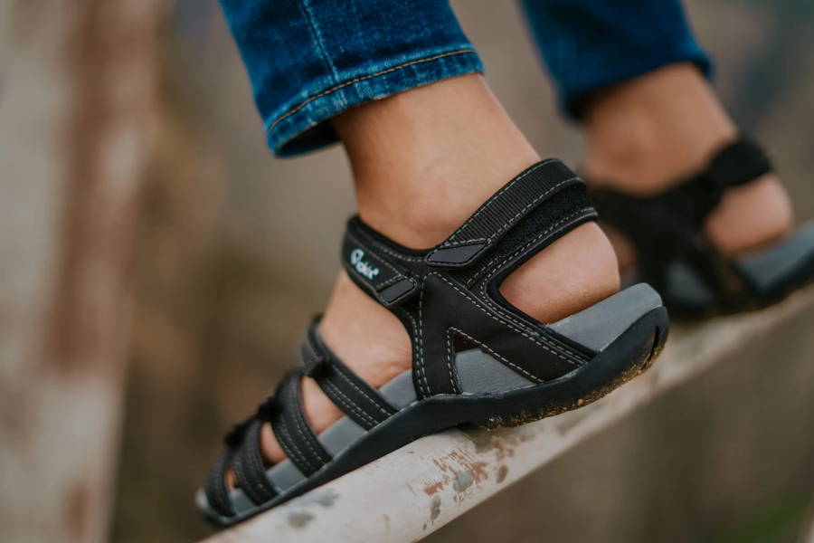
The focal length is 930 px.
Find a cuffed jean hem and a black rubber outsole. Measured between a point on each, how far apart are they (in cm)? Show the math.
Cuffed jean hem: at (359, 91), depth ≈ 43.6 cm
Black rubber outsole: at (494, 408), depth ≈ 45.4 cm
Offset in the image plane ≈ 16.4 cm
Depth offset = 45.4 − 43.6 = 1.8 cm
Total distance = √(offset in the image plane² + depth offset²) = √(16.4² + 1.8²) = 16.5 cm
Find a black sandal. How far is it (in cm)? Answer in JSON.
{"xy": [447, 348], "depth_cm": 46.3}
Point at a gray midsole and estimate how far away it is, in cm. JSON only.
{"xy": [475, 378], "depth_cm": 45.7}
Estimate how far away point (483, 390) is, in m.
0.457
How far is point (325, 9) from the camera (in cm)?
43.1
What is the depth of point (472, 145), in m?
0.457
